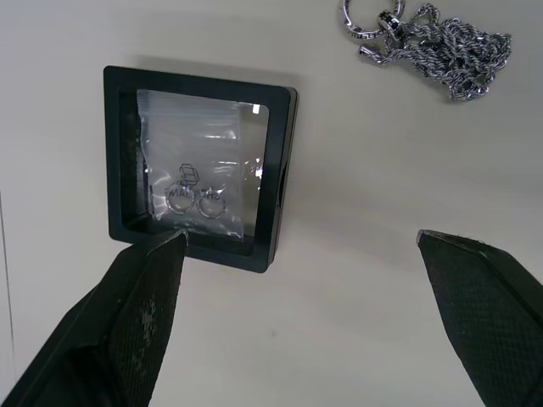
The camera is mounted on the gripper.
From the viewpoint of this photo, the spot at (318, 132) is thirteen centimetres away.
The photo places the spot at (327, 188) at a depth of fourteen centimetres.
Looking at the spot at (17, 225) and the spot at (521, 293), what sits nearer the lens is the spot at (521, 293).
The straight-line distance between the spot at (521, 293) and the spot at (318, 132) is nine centimetres.
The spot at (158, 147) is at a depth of fourteen centimetres.
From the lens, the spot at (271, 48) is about thirteen centimetres away.
